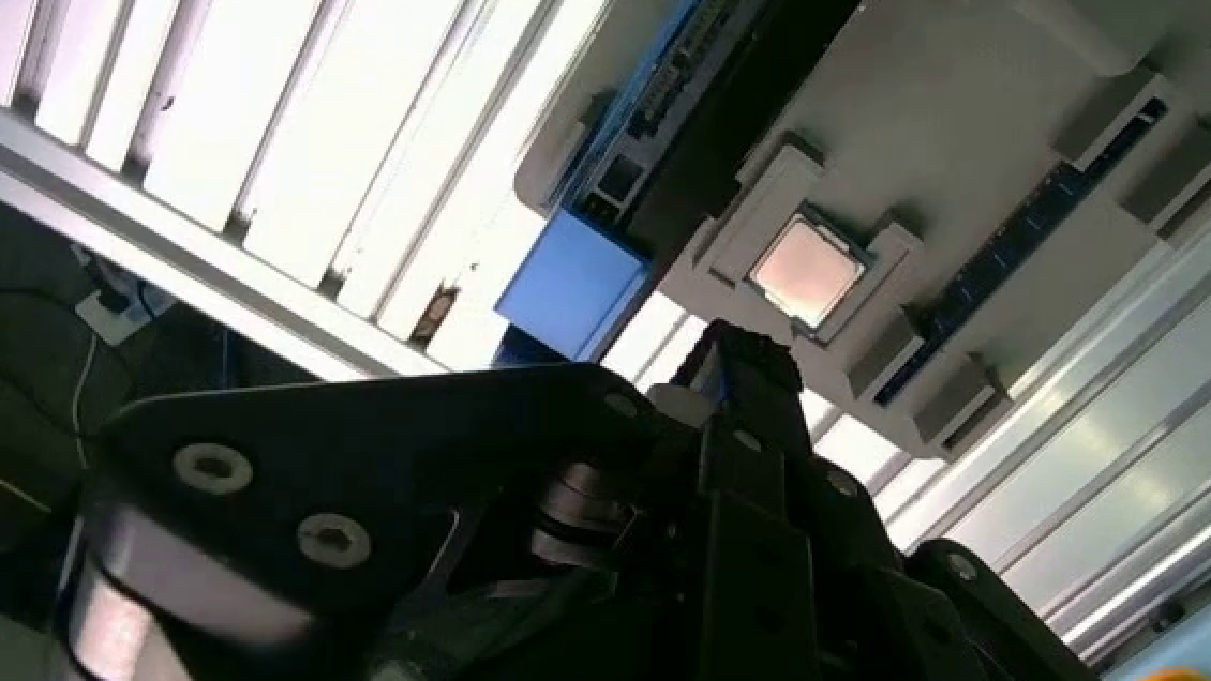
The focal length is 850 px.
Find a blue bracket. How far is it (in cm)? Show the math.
Pixel: (579, 279)
Edges: (528, 259), (618, 317)
Span in the image = √((618 - 528)² + (317 - 259)²) = 107 px
Real span ≈ 2.1 cm
Depth = focal length · real span / span in the image = 850 · 2.1 / 107 = 16.7 cm
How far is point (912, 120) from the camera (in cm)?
29.2
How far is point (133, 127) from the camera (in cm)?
31.0
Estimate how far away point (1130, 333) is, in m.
0.342
